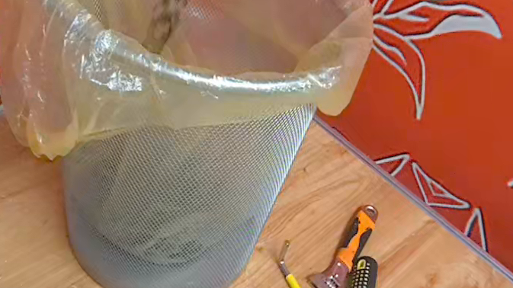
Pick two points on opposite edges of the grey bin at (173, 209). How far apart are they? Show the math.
Physical span ≈ 21.0 cm
Edges: (67, 228), (273, 203)
Span in the image = √((273 - 67)² + (228 - 203)²) = 208 px
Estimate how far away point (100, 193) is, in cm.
46.4
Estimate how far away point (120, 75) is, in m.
0.33
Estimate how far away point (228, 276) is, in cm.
55.3
